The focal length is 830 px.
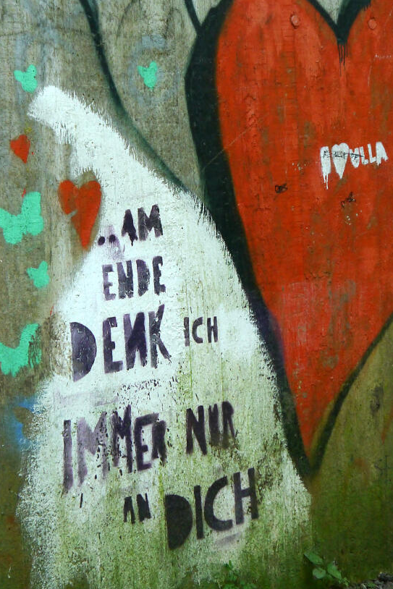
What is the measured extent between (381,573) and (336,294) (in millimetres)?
1279

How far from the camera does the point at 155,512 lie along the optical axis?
3.14m

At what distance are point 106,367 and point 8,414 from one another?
39 centimetres

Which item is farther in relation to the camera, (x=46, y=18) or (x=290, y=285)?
(x=290, y=285)

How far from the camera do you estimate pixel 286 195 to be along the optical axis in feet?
11.1

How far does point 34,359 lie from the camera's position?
9.33ft

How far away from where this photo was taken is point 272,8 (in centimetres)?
326

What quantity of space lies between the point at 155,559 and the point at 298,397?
0.86m

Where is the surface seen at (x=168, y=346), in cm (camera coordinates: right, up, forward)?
(-11, -19, 314)

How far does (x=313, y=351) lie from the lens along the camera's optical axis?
3518mm

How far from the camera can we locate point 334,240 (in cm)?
354

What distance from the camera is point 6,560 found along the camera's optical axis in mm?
2845

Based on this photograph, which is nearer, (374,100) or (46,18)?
(46,18)

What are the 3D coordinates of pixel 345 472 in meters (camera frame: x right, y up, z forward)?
(0.63, -0.75, 3.65)

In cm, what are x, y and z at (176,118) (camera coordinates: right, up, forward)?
(-7, 66, 308)

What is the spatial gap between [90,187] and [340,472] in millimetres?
1665

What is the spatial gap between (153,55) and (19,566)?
73.0 inches

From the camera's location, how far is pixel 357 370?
12.0ft

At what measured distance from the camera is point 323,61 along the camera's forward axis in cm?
342

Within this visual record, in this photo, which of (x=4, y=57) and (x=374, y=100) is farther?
(x=374, y=100)

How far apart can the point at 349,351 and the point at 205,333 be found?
753mm
